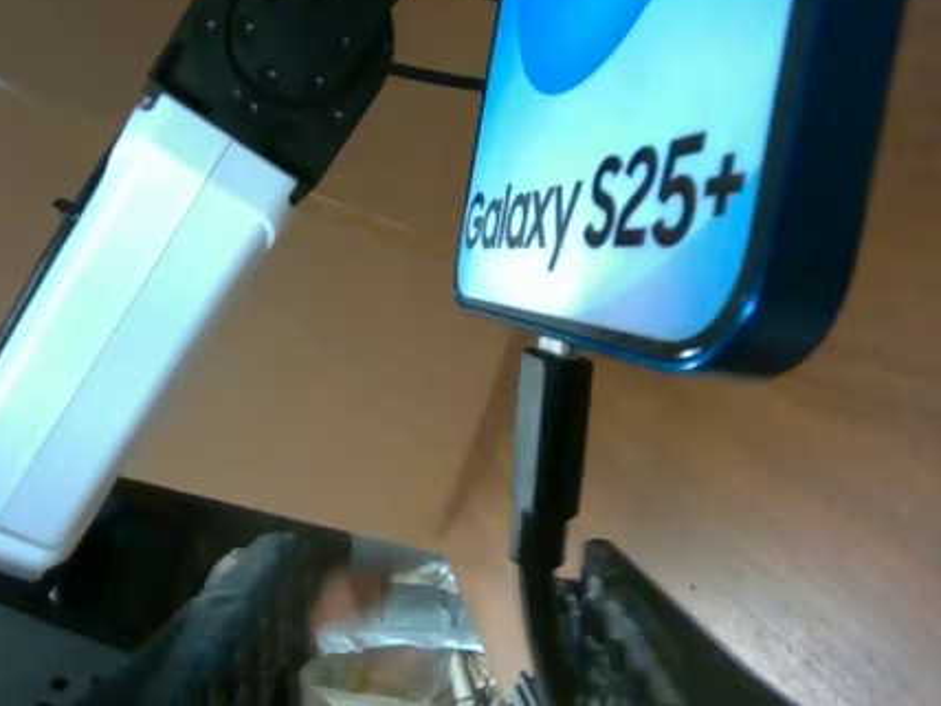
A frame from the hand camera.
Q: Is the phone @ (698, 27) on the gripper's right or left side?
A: Looks like right.
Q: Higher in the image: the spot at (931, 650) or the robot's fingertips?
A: The robot's fingertips are higher in the image.
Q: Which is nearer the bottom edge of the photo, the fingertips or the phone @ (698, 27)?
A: The fingertips are nearer the bottom of the photo than the phone @ (698, 27).
